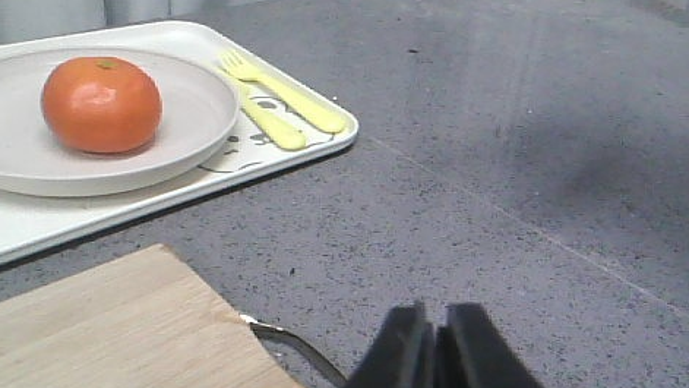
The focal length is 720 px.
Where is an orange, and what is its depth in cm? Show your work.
Location: (100, 101)
Edge pixels: (101, 57), (101, 153)
Size in the image = 153 - 57 = 96 px
Actual size ≈ 6.2 cm
Depth = focal length * actual size / size in the image = 720 * 6.2 / 96 = 46.5 cm
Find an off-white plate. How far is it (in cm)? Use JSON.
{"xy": [12, 151], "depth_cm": 48.1}
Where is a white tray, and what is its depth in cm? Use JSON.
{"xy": [9, 226], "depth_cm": 41.5}
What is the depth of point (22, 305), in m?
0.35
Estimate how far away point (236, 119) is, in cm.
51.0
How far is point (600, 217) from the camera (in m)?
0.52
